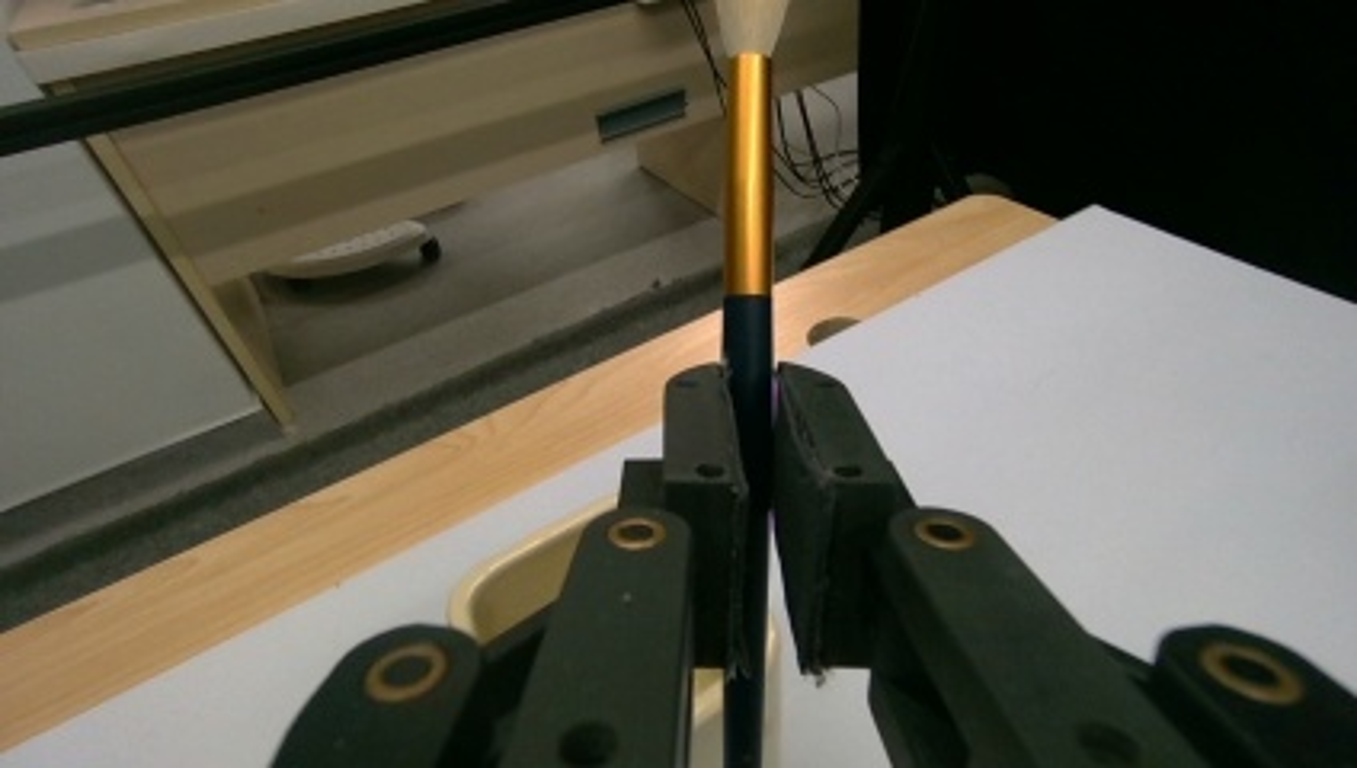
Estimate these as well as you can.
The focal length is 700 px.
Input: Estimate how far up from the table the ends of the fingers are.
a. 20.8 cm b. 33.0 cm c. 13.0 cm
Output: a
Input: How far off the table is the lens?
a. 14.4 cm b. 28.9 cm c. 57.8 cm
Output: b
